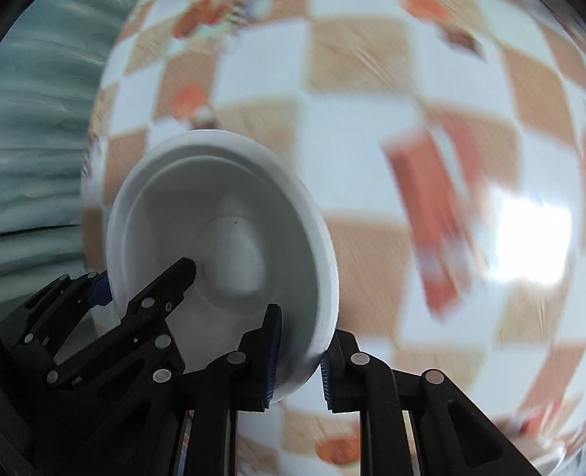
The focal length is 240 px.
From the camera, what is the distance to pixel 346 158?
0.115 m

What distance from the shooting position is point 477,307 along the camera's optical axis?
0.110 m

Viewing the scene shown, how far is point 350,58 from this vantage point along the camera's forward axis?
10.3 cm

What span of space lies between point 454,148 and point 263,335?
0.132m

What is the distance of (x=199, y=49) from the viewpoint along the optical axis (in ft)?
0.429

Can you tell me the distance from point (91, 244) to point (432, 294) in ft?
0.921

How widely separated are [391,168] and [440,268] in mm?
60

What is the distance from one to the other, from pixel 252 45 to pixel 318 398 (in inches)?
9.43

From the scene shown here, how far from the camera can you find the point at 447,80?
91mm

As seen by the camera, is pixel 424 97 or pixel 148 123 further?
pixel 148 123

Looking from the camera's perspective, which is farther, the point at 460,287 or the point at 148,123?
the point at 148,123

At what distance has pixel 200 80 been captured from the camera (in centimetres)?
13.1

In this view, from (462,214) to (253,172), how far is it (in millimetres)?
110

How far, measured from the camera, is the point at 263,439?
0.154 metres

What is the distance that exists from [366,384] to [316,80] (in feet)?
0.458

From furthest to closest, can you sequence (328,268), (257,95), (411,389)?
(257,95) > (328,268) > (411,389)

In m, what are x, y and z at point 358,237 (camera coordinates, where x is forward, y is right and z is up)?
(0.121, 0.034, 0.000)

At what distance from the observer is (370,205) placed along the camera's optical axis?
11.7 centimetres

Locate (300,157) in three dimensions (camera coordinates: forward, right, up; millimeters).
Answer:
(121, 4, 42)

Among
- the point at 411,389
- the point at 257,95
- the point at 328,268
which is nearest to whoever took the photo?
the point at 411,389

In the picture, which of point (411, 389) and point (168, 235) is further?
point (168, 235)

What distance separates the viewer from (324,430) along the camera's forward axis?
14.0cm

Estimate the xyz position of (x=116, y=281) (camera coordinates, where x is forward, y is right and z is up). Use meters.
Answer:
(0.120, -0.110, -0.026)
